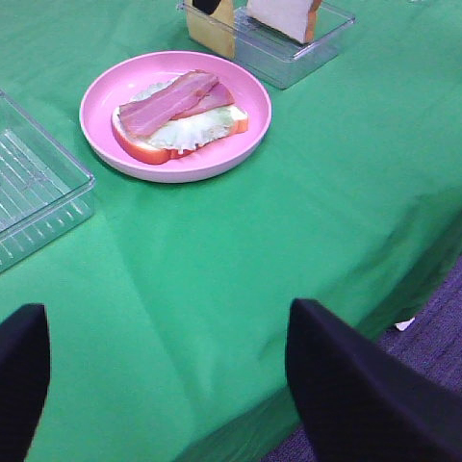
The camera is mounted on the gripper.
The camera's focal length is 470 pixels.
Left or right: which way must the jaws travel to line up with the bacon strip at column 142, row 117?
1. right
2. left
2
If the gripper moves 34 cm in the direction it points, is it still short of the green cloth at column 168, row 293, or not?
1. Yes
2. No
2
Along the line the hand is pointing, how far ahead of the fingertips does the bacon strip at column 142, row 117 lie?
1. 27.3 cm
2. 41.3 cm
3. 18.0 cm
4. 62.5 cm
2
